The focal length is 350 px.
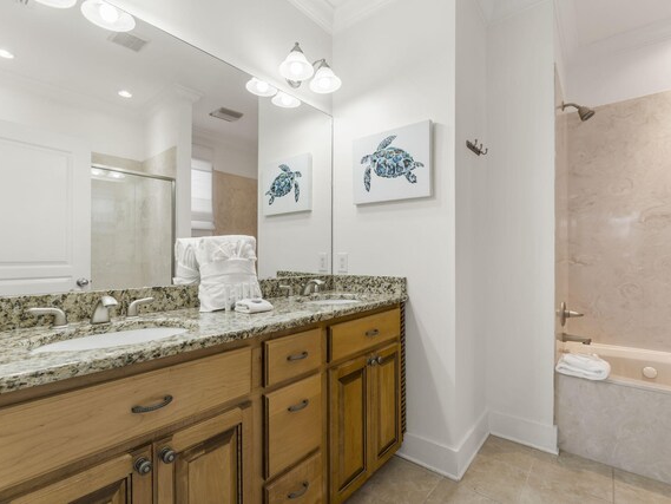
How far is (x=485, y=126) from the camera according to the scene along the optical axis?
228 centimetres

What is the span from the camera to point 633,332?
2.59m

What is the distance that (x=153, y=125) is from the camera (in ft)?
4.72

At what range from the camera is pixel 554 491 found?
5.51ft

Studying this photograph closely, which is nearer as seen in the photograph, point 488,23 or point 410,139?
point 410,139

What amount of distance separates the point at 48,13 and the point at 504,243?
2.44 m

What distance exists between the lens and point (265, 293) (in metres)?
1.91

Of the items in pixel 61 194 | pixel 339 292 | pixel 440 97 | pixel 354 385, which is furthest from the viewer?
pixel 339 292

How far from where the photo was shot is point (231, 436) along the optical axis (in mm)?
1044

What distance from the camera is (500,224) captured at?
7.38 feet

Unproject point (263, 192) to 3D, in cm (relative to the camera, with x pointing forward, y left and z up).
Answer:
(197, 41, 33)

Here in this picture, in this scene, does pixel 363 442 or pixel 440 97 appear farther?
pixel 440 97

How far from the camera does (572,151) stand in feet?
9.23

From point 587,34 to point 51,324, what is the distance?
3.73 meters

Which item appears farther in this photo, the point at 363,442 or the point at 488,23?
the point at 488,23

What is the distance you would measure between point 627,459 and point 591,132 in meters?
2.26

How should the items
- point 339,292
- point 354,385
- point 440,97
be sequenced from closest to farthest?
point 354,385 → point 440,97 → point 339,292

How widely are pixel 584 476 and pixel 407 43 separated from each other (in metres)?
2.52

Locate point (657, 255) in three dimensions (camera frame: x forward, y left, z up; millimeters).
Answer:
(2508, -2298, -25)

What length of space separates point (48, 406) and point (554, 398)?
238cm

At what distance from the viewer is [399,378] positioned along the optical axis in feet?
6.13

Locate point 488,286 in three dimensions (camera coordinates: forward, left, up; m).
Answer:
(2.28, -1.00, -0.22)

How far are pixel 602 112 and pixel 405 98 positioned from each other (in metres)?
1.81
